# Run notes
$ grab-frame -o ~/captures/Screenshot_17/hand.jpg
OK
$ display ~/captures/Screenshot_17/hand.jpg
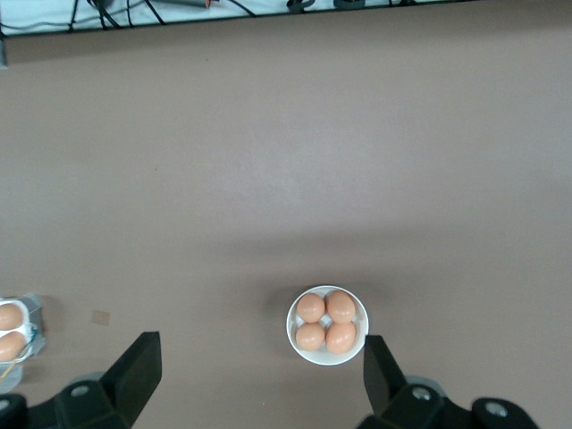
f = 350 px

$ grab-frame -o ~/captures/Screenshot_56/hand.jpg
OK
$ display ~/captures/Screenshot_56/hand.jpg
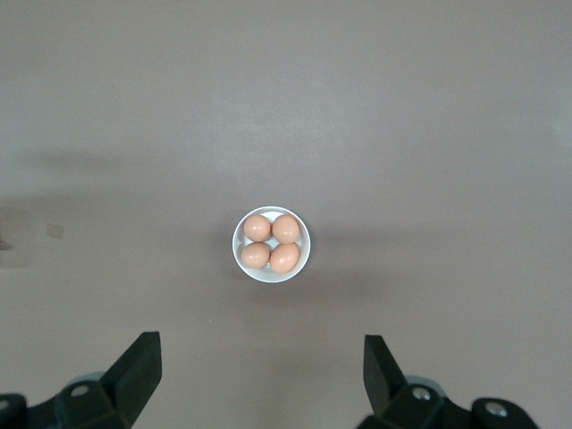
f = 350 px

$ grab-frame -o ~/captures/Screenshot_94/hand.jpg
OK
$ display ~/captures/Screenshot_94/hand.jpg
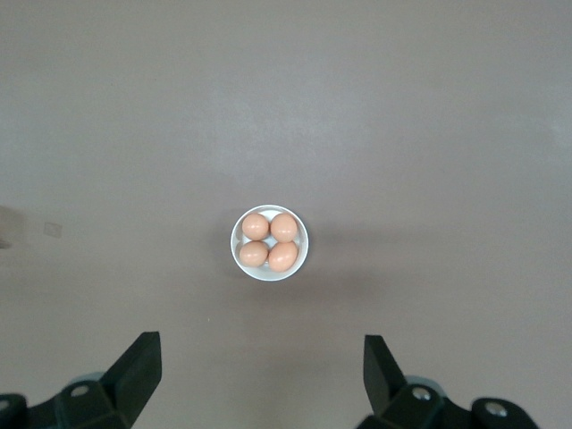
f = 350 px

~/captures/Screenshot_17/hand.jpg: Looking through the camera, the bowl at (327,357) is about 20.1 inches away.
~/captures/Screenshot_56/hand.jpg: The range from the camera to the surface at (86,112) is 21.8 inches.
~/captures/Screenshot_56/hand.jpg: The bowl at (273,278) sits 21.3 inches from the camera.
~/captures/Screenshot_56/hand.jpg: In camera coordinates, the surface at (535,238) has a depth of 22.6 inches.
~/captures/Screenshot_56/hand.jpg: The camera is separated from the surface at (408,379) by 23.8 inches.
